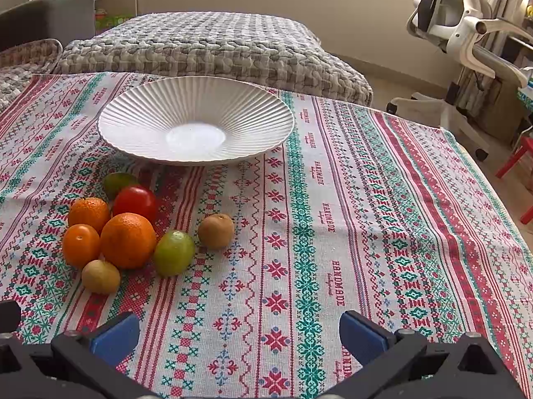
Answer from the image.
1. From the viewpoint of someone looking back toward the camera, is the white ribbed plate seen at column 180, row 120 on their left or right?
Right.
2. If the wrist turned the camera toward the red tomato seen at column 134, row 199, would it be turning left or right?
Left.
